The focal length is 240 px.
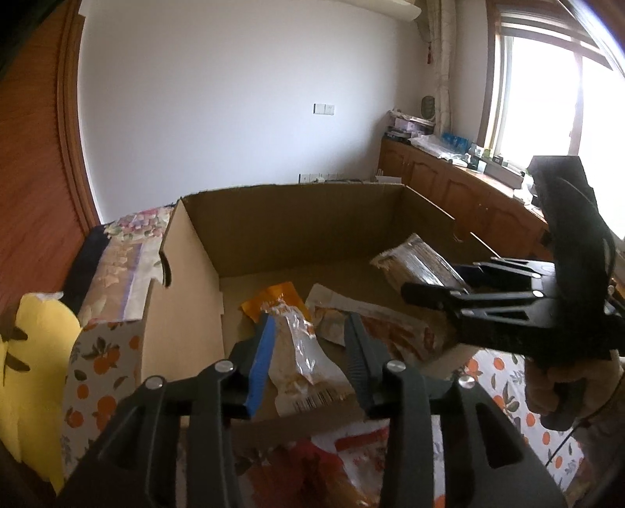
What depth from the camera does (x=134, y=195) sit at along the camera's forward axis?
150.0 centimetres

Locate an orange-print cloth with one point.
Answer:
[504,382]

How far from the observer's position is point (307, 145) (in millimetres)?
1792

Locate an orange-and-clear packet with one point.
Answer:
[297,343]

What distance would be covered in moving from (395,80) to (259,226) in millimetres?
2173

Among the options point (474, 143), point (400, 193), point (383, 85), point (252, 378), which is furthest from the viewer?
point (383, 85)

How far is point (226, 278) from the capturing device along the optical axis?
31.6cm

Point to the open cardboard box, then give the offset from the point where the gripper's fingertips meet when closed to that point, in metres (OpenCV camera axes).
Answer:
[187, 297], offset (-0.105, -0.002, 0.054)

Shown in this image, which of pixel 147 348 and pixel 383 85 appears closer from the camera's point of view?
pixel 147 348

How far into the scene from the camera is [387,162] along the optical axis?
1.946 meters

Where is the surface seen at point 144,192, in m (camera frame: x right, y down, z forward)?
(-1.326, -0.531, 1.523)

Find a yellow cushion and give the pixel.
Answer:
(27, 375)

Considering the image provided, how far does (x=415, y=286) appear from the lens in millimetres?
167

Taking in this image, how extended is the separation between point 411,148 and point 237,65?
57.35 inches

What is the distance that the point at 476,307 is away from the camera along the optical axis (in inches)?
4.73

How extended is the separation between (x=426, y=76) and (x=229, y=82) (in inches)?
68.84

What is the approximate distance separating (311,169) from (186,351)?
196.7 cm

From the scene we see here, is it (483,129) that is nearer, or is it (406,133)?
(483,129)

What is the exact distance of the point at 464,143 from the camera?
1404mm

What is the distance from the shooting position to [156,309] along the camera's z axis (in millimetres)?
124

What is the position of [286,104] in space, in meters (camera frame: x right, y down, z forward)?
(-0.179, -1.159, 1.526)
